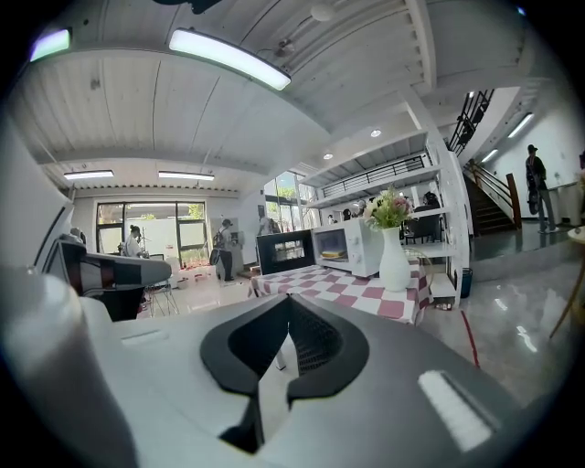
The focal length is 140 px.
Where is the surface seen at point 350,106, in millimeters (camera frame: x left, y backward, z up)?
(-955, -1689, 1973)

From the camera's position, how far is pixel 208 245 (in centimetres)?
409.1

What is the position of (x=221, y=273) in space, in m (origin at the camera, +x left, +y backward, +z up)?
(2.047, -3.705, -1.325)

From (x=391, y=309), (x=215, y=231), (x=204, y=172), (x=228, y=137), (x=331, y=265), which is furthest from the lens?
(x=215, y=231)

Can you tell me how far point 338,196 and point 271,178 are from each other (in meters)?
2.397

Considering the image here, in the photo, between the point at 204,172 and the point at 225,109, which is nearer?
the point at 225,109

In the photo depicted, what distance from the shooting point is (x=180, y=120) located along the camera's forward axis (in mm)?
1385

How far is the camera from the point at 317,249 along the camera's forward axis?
87.6 cm

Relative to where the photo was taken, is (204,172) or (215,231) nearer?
(204,172)

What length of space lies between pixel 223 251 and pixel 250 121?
11.159 ft

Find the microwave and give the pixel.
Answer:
(345, 246)

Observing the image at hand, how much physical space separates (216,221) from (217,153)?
2.141 metres

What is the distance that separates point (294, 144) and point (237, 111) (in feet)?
4.607

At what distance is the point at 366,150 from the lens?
1.413 m

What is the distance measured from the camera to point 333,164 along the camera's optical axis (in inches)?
68.61

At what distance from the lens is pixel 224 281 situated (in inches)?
135.85

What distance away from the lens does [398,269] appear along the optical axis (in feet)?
1.139

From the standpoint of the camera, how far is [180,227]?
3.673 m
